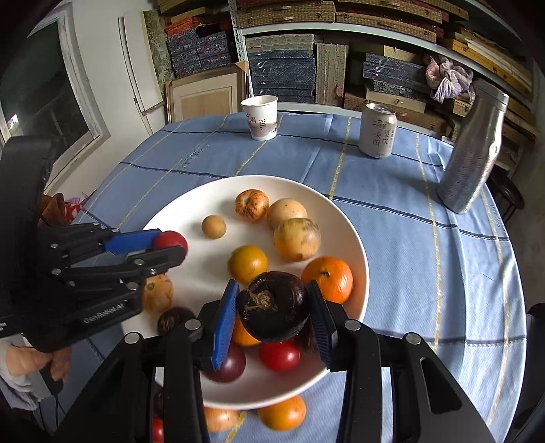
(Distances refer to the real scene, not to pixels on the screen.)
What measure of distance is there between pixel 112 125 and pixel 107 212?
3.615ft

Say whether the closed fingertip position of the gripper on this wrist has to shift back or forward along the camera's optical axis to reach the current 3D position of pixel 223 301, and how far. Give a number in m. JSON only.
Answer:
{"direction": "back", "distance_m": 0.035}

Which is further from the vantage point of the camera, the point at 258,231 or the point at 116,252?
the point at 258,231

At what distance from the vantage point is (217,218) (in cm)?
23.1

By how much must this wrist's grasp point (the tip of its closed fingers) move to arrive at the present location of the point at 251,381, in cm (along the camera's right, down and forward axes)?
(-1.9, 8.2, 0.6)

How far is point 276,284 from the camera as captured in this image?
10.8cm

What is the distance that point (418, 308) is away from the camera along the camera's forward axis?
0.555 ft

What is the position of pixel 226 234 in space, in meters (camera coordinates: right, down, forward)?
(-0.056, 0.003, 0.243)

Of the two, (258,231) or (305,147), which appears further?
(305,147)

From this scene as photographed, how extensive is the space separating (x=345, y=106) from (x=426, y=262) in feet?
3.62

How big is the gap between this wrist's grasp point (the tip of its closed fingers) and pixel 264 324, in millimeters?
33

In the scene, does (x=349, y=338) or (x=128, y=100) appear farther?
(x=128, y=100)

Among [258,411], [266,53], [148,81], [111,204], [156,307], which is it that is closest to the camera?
[258,411]

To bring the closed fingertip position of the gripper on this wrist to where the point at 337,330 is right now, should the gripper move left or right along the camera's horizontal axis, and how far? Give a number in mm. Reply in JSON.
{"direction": "right", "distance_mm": 24}

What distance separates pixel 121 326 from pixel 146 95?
5.006 feet

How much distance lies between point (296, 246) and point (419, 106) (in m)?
1.20

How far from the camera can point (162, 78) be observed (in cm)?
105.9

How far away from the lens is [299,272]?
8.12 inches

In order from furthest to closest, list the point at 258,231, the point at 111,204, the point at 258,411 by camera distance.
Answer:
the point at 111,204, the point at 258,231, the point at 258,411

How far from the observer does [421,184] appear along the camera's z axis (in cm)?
28.0

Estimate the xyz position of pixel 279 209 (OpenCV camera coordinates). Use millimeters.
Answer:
(6, -24, 222)

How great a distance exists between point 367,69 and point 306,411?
127.2cm

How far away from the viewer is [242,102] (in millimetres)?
356

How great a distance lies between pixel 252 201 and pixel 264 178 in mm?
44

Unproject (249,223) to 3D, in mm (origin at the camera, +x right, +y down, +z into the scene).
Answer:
(-30, -11, 252)

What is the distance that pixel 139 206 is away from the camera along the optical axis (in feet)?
1.04

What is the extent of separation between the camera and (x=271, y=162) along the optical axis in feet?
1.13
